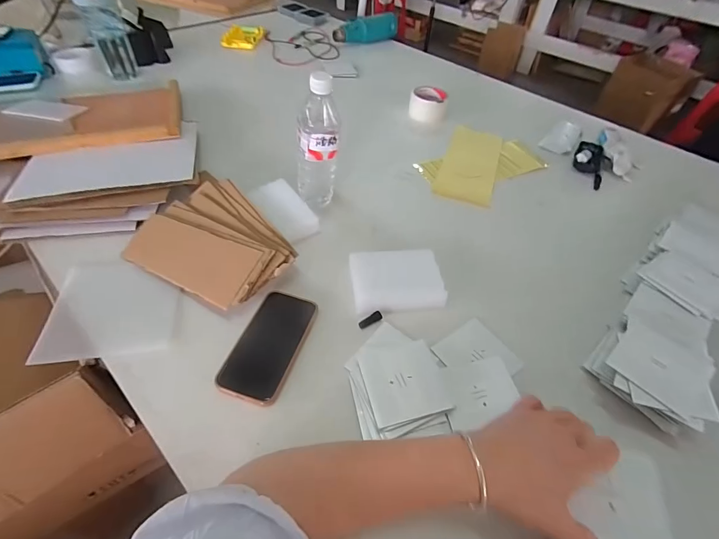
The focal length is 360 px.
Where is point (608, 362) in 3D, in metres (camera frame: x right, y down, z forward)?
(0.298, 0.111, 0.429)

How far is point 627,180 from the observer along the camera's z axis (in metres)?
0.759

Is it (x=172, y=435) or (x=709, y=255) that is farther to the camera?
(x=709, y=255)

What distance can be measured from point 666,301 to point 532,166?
0.382m

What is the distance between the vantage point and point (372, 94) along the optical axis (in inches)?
37.68

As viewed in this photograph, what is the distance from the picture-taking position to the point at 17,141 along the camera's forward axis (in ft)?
2.165

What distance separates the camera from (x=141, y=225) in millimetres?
566

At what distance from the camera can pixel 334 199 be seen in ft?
2.190

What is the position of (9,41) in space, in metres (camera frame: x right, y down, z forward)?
(-0.820, -0.534, 0.840)

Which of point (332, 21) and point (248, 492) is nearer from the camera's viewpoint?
point (248, 492)

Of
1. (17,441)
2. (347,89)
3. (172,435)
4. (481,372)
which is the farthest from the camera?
(347,89)

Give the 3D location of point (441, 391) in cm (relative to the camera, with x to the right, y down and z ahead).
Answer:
(9.8, 14.6, 42.9)

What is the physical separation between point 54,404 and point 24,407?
0.044 metres

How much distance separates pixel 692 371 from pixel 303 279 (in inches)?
19.60

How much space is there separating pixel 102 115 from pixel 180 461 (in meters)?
0.732

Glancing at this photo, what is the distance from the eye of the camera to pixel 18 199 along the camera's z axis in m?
0.536

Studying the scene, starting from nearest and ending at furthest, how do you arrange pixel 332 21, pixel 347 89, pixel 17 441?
pixel 17 441
pixel 347 89
pixel 332 21

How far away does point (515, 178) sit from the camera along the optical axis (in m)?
0.748

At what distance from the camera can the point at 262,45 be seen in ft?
3.691

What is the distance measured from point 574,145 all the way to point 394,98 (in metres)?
0.452

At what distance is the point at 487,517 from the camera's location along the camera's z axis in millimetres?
300

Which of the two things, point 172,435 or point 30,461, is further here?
point 30,461

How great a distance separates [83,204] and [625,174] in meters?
1.034
